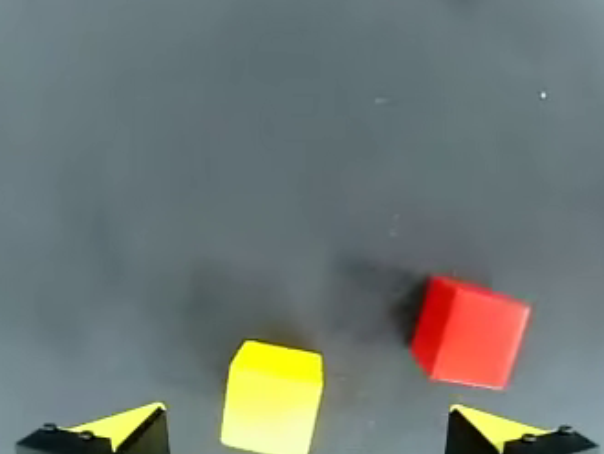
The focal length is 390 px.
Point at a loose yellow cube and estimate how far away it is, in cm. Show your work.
Location: (271, 399)
Endpoints: (226, 391), (319, 409)
Span in pixels = sqrt((319 - 226)^2 + (409 - 391)^2) = 95 px
Actual span: about 3.0 cm
Depth = focal length * actual span / span in pixels = 390 * 3.0 / 95 = 12.3 cm
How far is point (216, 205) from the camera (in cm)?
14.0
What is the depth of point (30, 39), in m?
0.131
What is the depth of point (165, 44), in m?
0.132
